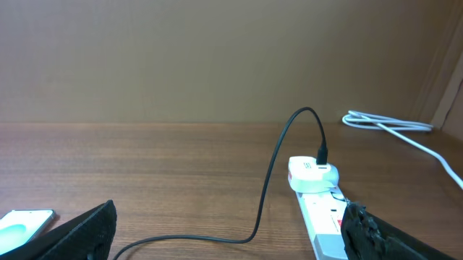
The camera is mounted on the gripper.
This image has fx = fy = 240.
* **the phone offset from gripper (L/R):** Left 0.276 m
* **the white adapter located at (312, 178) separation from fingertips:** 0.265 m
* **gripper-frame up/down to the phone:** Down 0.173 m
* **the phone camera range:** 0.311 m
